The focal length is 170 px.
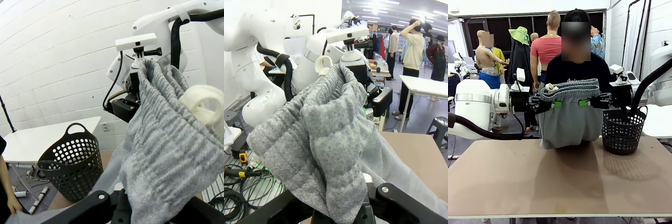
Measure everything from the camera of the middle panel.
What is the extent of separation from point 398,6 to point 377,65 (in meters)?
3.956

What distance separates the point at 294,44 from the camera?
2.518 metres

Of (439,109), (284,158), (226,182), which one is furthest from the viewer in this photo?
(439,109)

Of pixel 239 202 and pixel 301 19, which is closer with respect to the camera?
pixel 239 202

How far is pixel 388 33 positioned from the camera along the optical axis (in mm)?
5003

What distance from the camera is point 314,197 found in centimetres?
7.9

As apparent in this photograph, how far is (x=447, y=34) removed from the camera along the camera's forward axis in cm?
488.5

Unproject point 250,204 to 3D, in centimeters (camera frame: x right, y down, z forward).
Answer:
(-38.5, 40.4, 60.5)

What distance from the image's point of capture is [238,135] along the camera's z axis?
96.4 cm

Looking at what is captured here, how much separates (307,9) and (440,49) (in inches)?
130.54

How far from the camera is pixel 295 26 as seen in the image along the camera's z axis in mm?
2249

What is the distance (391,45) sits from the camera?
457.9cm

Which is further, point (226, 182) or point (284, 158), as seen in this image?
point (226, 182)

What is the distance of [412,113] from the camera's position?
124.50 inches

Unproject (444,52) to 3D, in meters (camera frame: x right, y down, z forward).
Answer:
(2.536, -1.431, 3.232)

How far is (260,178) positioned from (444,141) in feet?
7.727

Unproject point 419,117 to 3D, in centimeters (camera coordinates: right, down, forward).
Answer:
(160.4, 10.6, 298.7)

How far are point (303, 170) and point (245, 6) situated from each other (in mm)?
3922

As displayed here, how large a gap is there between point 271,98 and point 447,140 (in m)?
2.385

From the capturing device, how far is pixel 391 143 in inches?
31.77

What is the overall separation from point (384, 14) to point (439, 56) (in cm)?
307.8

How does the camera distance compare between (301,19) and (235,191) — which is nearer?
(235,191)

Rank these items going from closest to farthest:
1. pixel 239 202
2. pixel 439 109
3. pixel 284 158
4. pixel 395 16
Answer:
pixel 284 158 < pixel 239 202 < pixel 439 109 < pixel 395 16
